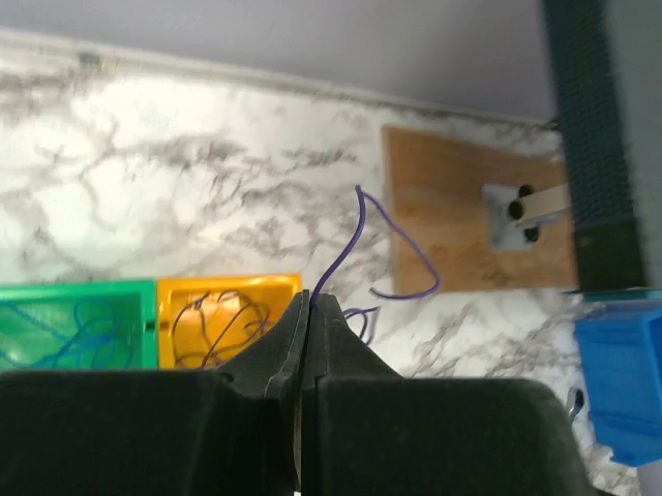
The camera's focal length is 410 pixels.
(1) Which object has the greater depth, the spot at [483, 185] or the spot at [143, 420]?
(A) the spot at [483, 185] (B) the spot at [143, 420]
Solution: A
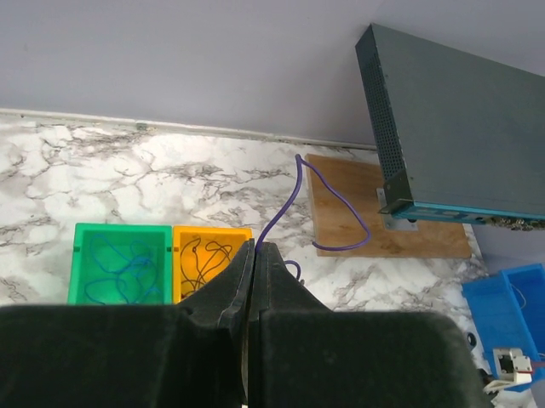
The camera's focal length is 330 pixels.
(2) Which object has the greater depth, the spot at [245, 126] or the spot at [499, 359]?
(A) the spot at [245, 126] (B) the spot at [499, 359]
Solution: A
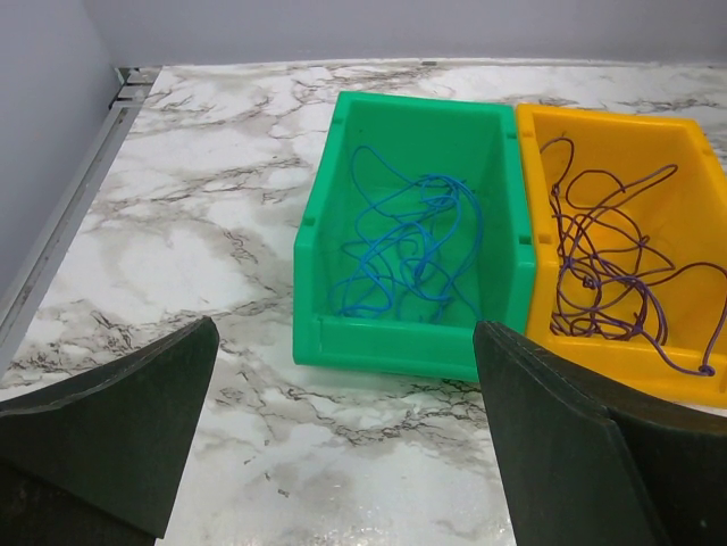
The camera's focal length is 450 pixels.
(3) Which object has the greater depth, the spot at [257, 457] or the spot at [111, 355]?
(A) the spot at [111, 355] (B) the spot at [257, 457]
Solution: A
